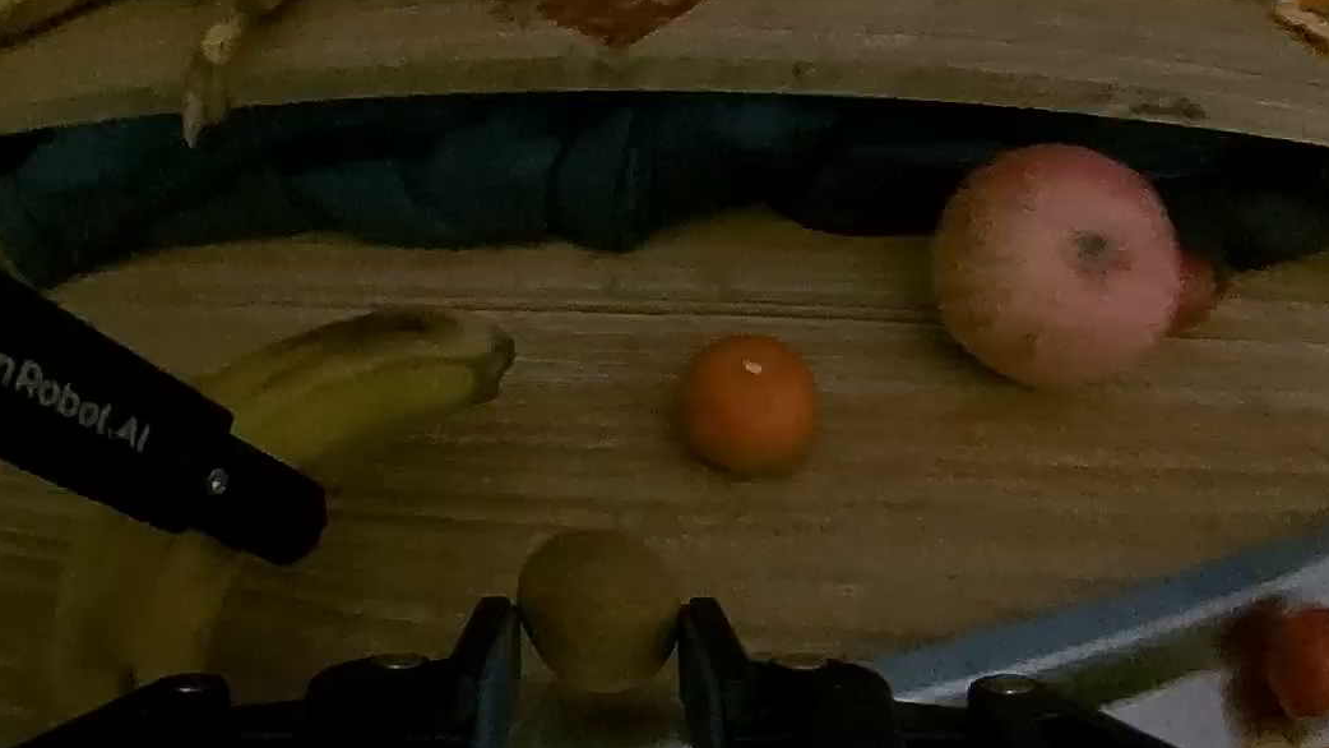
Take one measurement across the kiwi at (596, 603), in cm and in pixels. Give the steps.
Actual span ≈ 2.5 cm
Edges: (573, 690), (617, 531)
Apparent span = √((617 − 573)² + (690 − 531)²) = 165 px
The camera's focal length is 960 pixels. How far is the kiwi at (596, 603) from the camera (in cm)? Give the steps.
Distance from the camera = focal length × actual span / apparent span = 960 × 2.5 / 165 = 14.5 cm
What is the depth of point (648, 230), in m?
0.283
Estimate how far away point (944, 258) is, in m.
0.223
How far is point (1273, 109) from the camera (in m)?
0.214
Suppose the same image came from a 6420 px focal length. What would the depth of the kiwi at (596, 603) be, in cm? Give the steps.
Distance from the camera = focal length × actual span / apparent span = 6420 × 2.5 / 165 = 97.3 cm
